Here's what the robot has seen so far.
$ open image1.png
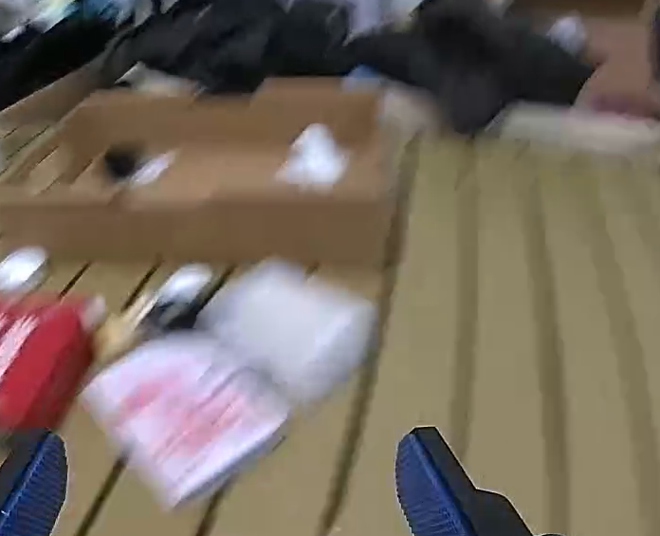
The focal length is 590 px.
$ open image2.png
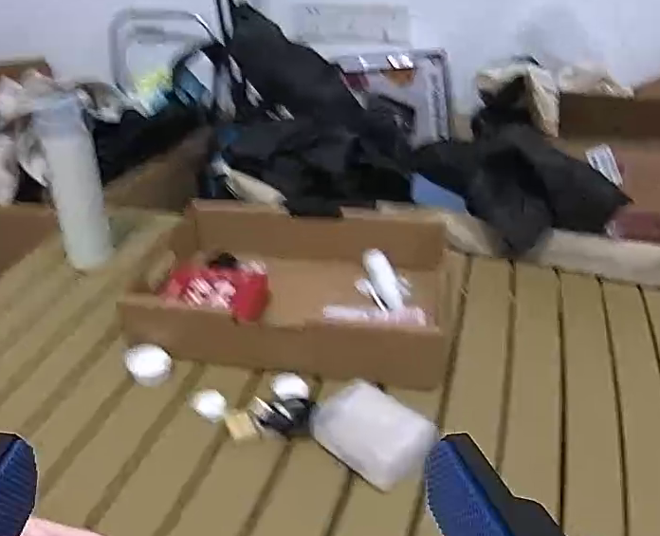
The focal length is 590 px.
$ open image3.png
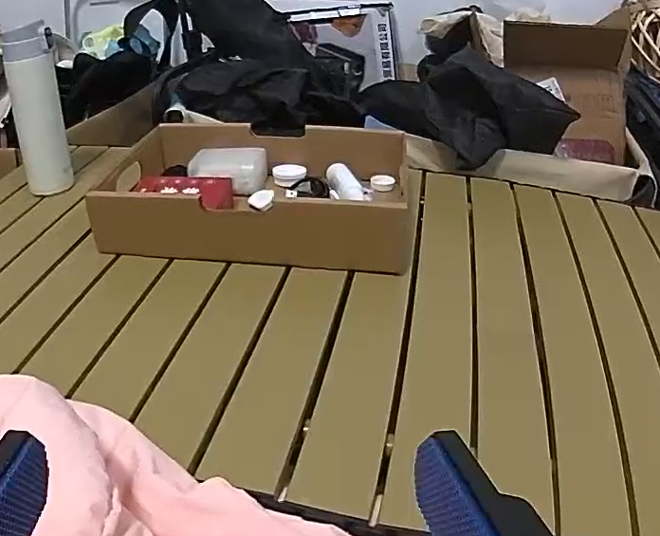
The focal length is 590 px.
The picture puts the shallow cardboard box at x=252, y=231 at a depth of 53 cm.
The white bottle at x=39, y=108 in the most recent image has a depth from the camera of 62 cm.
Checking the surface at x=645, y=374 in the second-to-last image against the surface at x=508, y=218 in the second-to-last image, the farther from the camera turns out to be the surface at x=508, y=218 in the second-to-last image.
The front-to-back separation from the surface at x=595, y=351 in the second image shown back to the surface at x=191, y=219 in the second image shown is 13 cm.
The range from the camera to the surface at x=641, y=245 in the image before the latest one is 71 cm.
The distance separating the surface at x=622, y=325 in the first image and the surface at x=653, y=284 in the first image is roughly 7 cm.
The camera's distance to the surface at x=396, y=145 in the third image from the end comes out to 59 cm.
